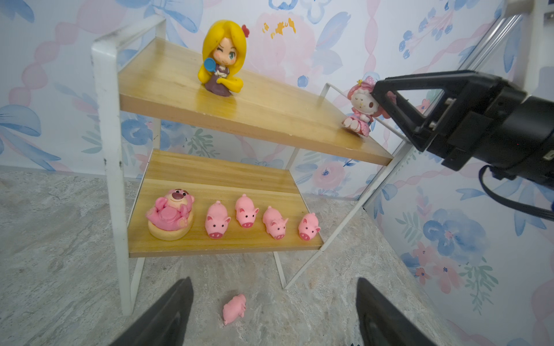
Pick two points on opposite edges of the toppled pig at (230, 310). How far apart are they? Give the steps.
Real size ~ 4.1 cm
Edge pixels: (223, 314), (245, 303)
Size in pixels = sqrt((245 - 223)**2 + (314 - 303)**2) = 25 px
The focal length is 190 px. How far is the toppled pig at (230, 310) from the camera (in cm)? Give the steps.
Distance from the camera = focal length * real size / size in pixels = 190 * 4.1 / 25 = 31.2 cm
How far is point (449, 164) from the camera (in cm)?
17.6
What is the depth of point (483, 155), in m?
0.165
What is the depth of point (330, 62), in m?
0.487
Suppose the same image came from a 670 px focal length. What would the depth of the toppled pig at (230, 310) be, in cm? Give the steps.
Distance from the camera = focal length * real size / size in pixels = 670 * 4.1 / 25 = 109.9 cm
